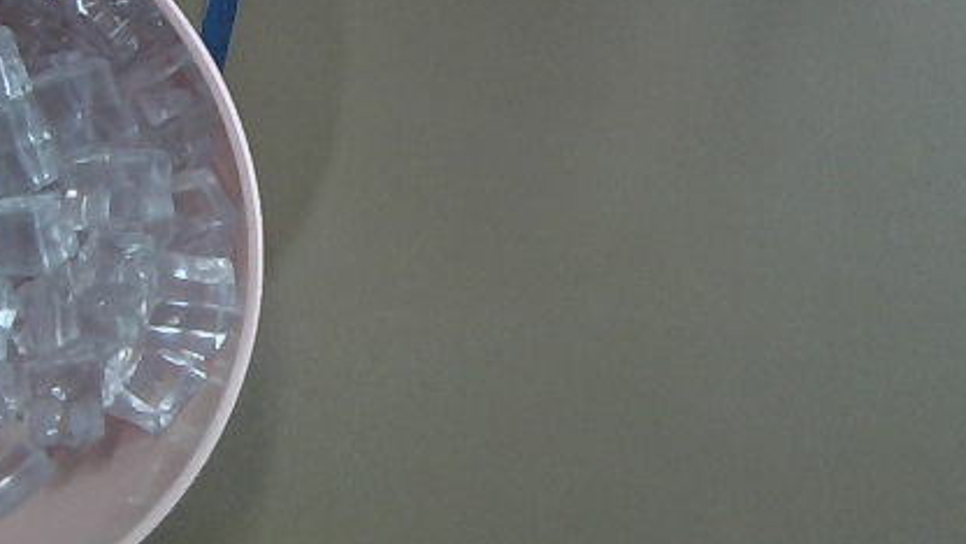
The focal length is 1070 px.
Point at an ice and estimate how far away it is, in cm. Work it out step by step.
Position in the image: (17, 235)
Edges: (7, 198), (27, 274)
Size in the image = sqrt((27 - 7)^2 + (274 - 198)^2) = 79 px
Real size: about 2.2 cm
Depth = focal length * real size / size in the image = 1070 * 2.2 / 79 = 29.8 cm
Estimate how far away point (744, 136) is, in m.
0.37
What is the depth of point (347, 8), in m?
0.36
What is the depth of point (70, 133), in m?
0.30
